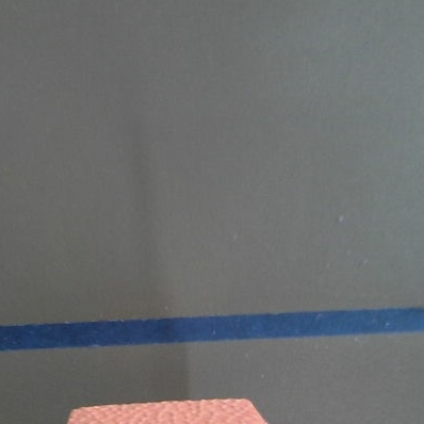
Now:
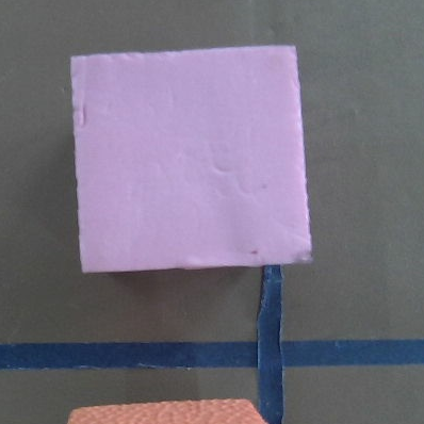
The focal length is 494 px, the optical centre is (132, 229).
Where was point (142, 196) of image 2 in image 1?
out of view
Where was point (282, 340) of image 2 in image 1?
out of view
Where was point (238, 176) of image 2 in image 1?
out of view
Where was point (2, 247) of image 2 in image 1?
out of view
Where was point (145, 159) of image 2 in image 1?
out of view
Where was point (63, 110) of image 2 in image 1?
out of view
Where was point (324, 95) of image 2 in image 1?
out of view
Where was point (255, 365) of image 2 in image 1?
out of view
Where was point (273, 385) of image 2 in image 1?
out of view
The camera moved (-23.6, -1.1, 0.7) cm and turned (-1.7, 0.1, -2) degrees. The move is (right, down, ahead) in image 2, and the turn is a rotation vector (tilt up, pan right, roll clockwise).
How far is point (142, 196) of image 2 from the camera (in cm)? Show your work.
In image 1: out of view, so can't triangulate
Depth ~ 13.2 cm
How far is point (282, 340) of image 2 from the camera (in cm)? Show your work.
In image 1: out of view, so can't triangulate
Depth ~ 19.0 cm
